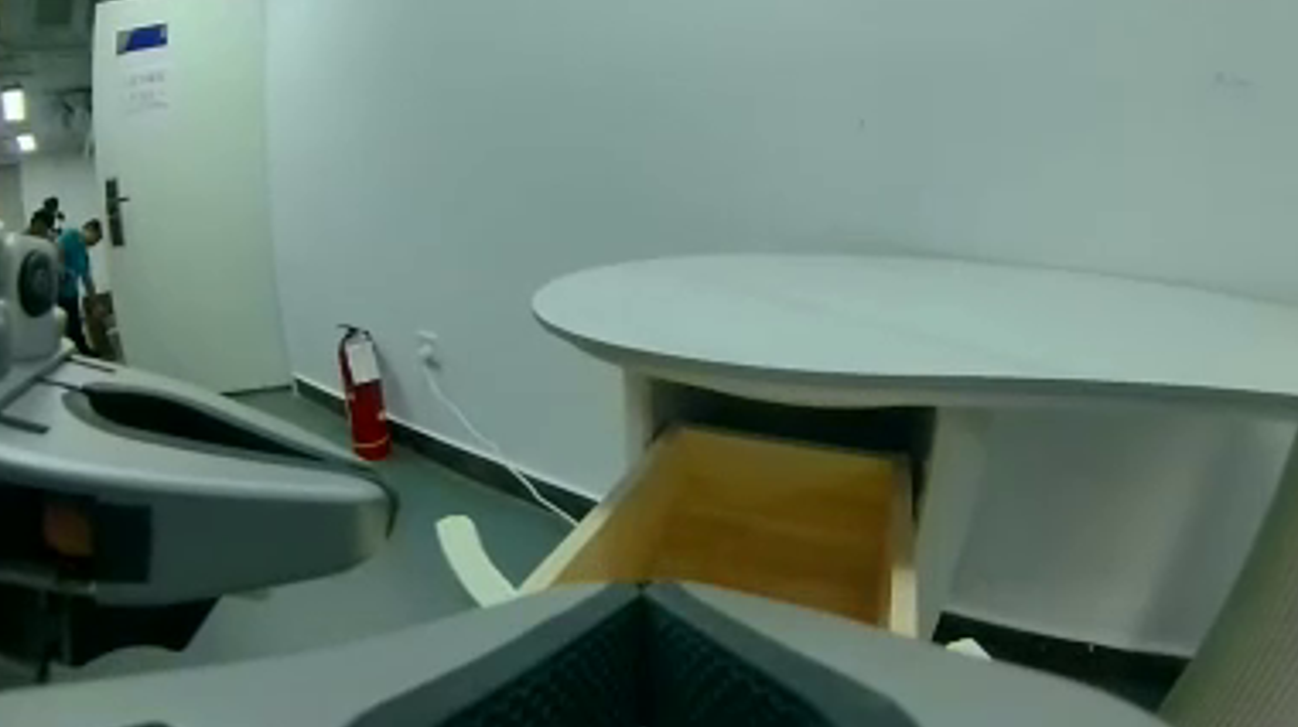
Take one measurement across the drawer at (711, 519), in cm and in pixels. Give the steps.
Actual size ≈ 22.0 cm
Opposite edges: (598, 506), (914, 543)
Size in the image = √((914 - 598)² + (543 - 506)²) = 318 px
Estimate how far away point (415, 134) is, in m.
1.357
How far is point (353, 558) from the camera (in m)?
0.121
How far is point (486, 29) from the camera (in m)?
1.133
